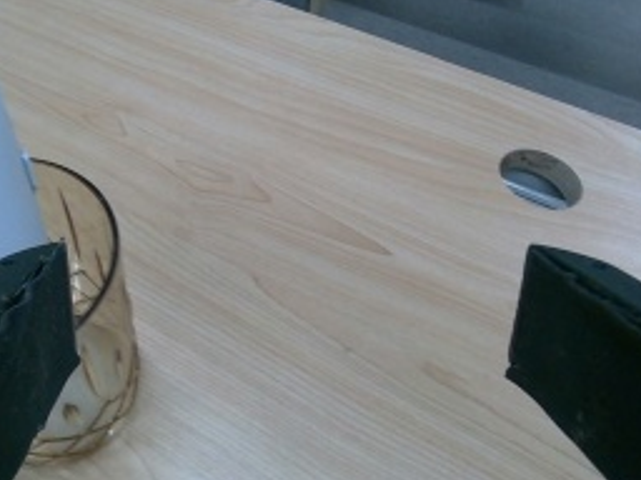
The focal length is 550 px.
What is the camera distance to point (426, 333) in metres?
0.272

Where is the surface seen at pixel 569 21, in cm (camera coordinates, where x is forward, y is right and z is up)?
(159.3, 67.7, 60.5)

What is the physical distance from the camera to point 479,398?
257 millimetres

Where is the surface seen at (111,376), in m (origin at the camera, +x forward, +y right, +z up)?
(0.182, -0.073, -0.048)

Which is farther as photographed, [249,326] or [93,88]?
[93,88]

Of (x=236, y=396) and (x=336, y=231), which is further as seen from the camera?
(x=336, y=231)

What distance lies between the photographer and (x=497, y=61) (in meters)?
1.424

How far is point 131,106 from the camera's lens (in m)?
0.331

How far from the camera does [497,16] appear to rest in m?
1.553

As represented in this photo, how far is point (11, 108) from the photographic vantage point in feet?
1.026

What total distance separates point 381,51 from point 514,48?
1.208m

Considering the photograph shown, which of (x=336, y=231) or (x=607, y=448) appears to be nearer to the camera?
(x=607, y=448)

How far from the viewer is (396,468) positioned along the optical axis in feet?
0.759

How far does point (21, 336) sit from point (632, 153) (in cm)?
39.6

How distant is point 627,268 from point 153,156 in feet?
0.885

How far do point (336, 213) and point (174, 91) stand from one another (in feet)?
0.454

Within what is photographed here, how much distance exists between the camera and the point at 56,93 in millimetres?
327
